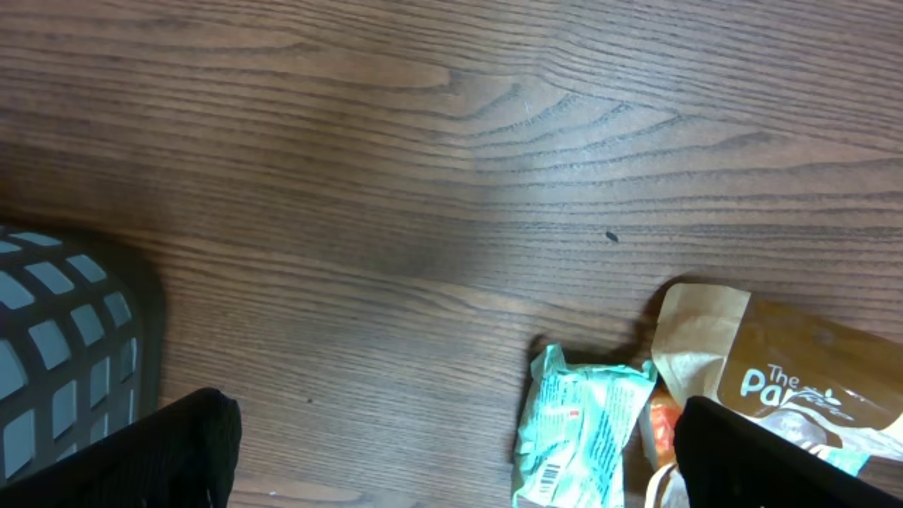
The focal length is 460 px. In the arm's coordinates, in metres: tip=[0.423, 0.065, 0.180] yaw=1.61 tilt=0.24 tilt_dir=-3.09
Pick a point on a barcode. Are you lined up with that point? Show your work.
Barcode: at (550, 474)
Spot straight below the gripper: (453, 246)
Gap right in the picture ≈ 0.062 m
Gap up in the picture ≈ -0.142 m
Picture right, in the arm's axes = (cos(yaw), sin(yaw)) = (cos(1.61), sin(1.61)) = (-0.039, 0.999)
Picture up, in the arm's axes = (-sin(yaw), cos(yaw)) = (-0.999, -0.039)
Move = gap right × picture right + gap up × picture up = 0.062 × (-0.039, 0.999) + (-0.142) × (-0.999, -0.039) = (0.139, 0.067) m
New position = tip + move = (0.423, 0.065) + (0.139, 0.067) = (0.562, 0.132) m
Length of the move = √(0.139² + 0.067²) = 0.154 m
Lined up (within 0.02 m)? 0.154 ≥ 0.02, so no
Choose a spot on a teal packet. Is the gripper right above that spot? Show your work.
Teal packet: at (587, 400)
Spot straight below the gripper: (453, 246)
Gap right in the picture ≈ 0.079 m
Gap up in the picture ≈ -0.084 m
Picture right, in the arm's axes = (cos(yaw), sin(yaw)) = (cos(1.61), sin(1.61)) = (-0.039, 0.999)
Picture up, in the arm's axes = (-sin(yaw), cos(yaw)) = (-0.999, -0.039)
Move = gap right × picture right + gap up × picture up = 0.079 × (-0.039, 0.999) + (-0.084) × (-0.999, -0.039) = (0.081, 0.082) m
New position = tip + move = (0.423, 0.065) + (0.081, 0.082) = (0.504, 0.147) m
Length of the move = √(0.081² + 0.082²) = 0.115 m
Lined up (within 0.02 m)? 0.115 ≥ 0.02, so no
